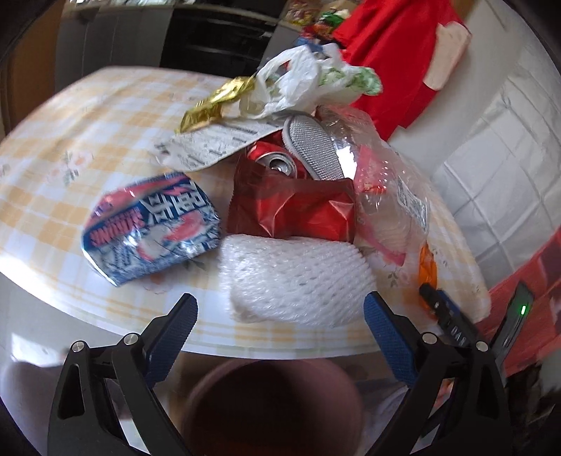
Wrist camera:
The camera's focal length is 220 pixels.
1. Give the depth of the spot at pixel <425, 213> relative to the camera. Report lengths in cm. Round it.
25 cm
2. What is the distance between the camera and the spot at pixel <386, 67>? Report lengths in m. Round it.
0.41 m
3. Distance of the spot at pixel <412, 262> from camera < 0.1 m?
no
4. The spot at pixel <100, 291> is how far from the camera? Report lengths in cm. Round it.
12 cm
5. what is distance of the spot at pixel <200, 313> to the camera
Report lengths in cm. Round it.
15 cm
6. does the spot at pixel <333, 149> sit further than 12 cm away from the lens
yes
